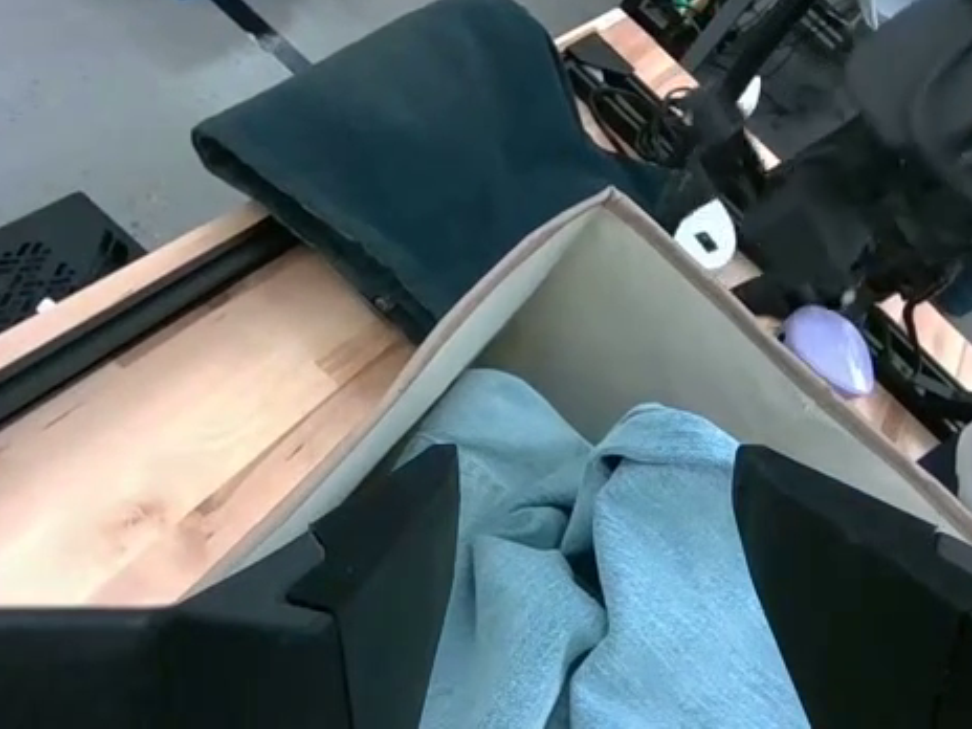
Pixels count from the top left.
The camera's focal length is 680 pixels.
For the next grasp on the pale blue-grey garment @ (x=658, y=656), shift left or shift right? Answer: Right, judging by the image.
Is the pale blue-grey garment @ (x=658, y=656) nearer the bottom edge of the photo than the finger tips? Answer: Yes.
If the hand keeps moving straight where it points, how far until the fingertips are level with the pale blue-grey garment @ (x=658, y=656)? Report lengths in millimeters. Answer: About 76mm.
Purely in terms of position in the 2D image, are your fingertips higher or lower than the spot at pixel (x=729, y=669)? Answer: In the 2D image, the fingertips appear higher than the spot at pixel (x=729, y=669).
